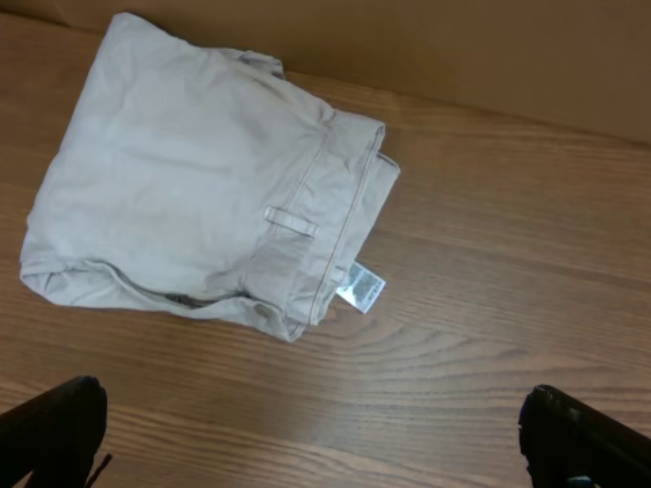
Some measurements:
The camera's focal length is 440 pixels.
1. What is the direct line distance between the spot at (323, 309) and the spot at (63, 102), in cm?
36.0
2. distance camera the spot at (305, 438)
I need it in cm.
39.0
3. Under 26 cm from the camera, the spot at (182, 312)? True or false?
false
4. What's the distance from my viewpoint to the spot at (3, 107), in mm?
462
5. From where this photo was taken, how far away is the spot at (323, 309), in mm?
408
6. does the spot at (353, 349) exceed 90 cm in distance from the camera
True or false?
false
